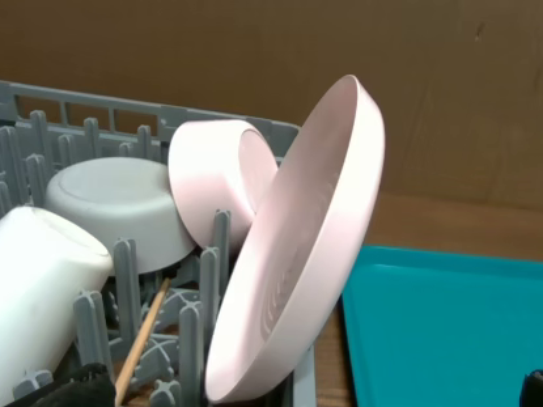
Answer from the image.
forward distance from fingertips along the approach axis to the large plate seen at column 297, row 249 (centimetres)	16.9
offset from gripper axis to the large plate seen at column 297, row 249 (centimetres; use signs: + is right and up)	[-1.3, -5.4]
